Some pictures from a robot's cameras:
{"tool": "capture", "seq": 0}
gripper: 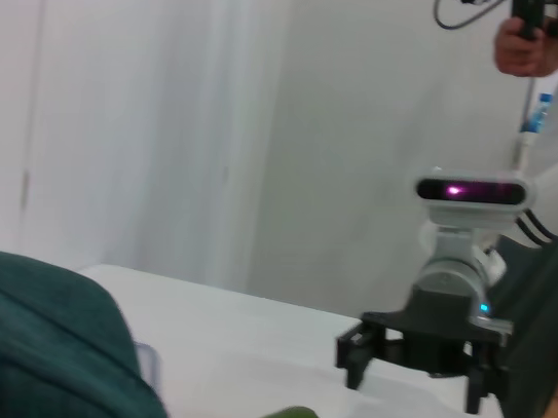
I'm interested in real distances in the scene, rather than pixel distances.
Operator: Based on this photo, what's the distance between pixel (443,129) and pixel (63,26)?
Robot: 3.8 feet.
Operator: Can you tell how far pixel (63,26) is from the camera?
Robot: 2.4 feet.
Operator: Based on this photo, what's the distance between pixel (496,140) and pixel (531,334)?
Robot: 2.0 feet.
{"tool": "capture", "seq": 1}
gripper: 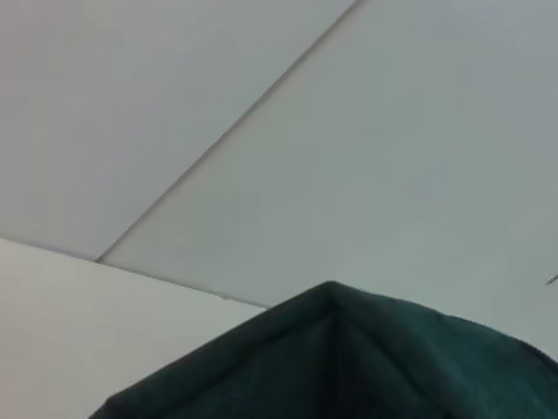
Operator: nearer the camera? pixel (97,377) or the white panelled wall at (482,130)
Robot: Pixel (97,377).
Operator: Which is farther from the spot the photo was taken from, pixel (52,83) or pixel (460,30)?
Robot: Pixel (460,30).
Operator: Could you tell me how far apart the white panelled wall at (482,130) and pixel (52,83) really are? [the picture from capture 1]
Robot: 0.8 feet.
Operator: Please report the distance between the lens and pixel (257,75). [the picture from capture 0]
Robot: 4.9 feet.
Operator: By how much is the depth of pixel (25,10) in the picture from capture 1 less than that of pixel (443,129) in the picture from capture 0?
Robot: 4.3 feet.
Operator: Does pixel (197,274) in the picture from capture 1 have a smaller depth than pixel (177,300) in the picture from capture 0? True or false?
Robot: True.
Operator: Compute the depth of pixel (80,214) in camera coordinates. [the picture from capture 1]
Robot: 1.5 feet.
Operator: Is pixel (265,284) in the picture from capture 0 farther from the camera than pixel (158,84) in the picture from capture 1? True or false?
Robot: True.
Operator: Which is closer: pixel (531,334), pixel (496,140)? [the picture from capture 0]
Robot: Pixel (531,334).
